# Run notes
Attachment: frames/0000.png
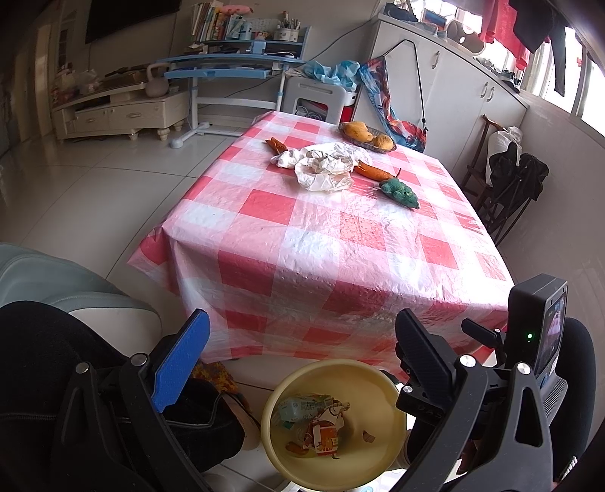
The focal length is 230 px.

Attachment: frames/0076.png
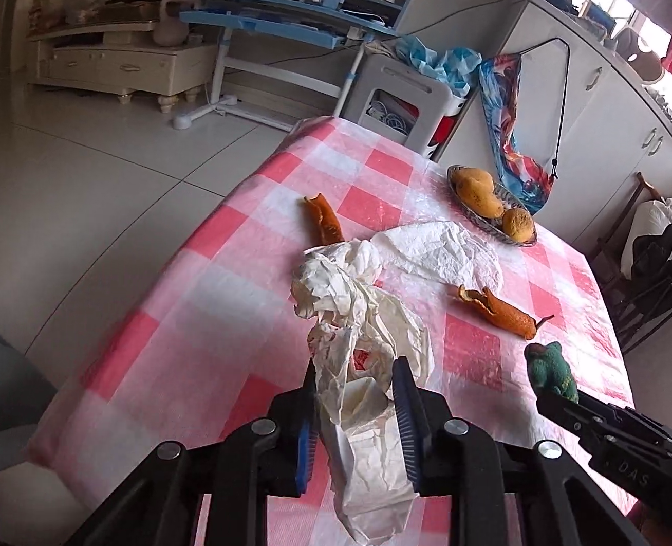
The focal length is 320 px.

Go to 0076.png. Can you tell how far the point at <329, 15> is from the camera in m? approx. 0.677 m
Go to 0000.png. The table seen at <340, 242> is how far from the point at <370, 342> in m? approx. 0.161 m
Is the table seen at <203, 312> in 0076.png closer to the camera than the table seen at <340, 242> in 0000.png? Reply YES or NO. YES
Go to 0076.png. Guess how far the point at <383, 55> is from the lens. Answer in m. approx. 0.912 m
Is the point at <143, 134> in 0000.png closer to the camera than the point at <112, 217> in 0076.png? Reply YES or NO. NO
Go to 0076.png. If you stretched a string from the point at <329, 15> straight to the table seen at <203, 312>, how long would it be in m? approx. 0.909 m
